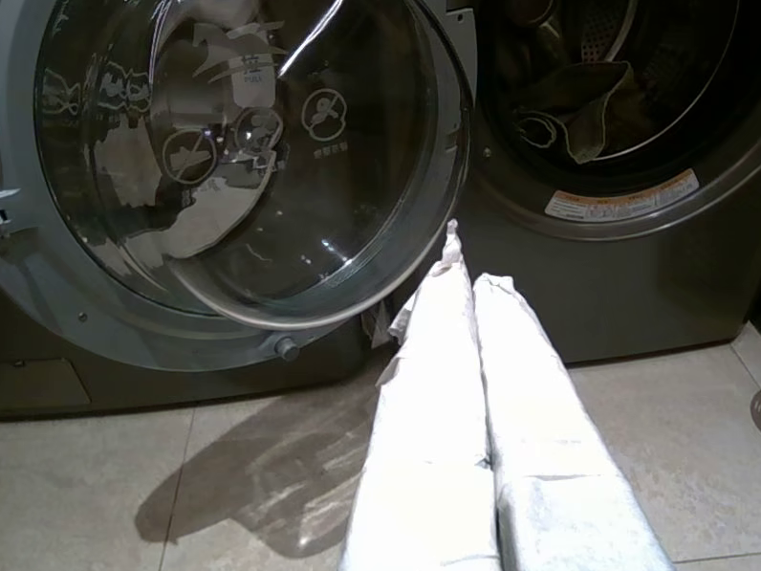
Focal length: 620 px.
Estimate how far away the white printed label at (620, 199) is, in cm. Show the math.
Real size ≈ 24.5 cm
Edge pixels: (545, 212), (698, 187)
Apparent size = √((698 − 545)² + (212 − 187)²) = 155 px
Depth = focal length × real size ÷ apparent size = 620 × 24.5 ÷ 155 = 98.0 cm
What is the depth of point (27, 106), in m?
0.459
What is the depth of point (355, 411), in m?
1.085
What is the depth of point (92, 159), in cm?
52.0
